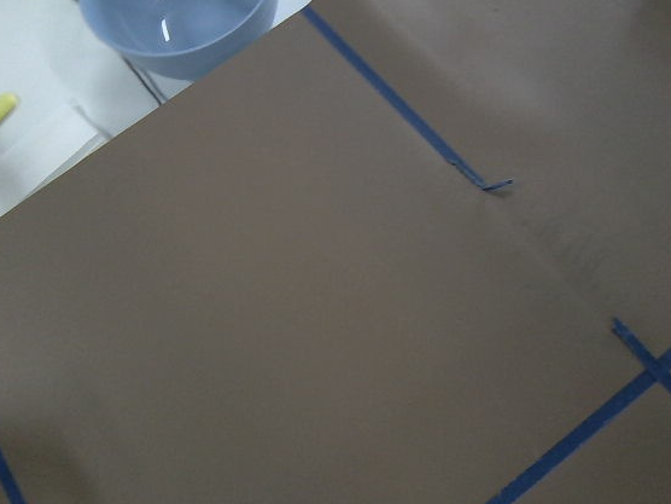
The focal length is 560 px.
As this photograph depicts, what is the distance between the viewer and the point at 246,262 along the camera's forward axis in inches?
16.78

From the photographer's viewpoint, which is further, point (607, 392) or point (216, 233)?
point (216, 233)

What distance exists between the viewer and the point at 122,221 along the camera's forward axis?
453 millimetres

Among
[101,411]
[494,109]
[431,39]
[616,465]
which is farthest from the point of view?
[431,39]

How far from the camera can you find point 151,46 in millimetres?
581

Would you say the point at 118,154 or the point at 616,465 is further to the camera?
the point at 118,154

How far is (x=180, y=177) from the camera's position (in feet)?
1.50

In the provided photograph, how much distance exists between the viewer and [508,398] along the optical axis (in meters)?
0.37

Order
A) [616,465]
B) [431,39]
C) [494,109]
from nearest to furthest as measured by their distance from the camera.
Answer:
[616,465], [494,109], [431,39]

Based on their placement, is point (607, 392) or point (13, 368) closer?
point (607, 392)

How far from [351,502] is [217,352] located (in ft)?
0.45

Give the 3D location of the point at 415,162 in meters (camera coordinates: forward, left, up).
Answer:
(0.432, -0.062, 0.069)

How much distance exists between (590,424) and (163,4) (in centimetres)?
56.0

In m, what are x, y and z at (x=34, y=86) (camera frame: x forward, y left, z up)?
(0.627, 0.333, 0.183)

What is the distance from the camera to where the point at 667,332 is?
36.7cm

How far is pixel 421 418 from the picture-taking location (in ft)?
1.22

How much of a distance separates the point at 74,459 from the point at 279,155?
267 mm

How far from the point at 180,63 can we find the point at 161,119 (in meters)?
0.07

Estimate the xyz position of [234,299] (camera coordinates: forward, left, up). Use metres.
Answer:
(0.418, 0.075, -0.035)

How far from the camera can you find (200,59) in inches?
20.04

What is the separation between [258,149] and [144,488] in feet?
0.86

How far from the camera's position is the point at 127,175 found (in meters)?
0.47

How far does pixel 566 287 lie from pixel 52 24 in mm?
624
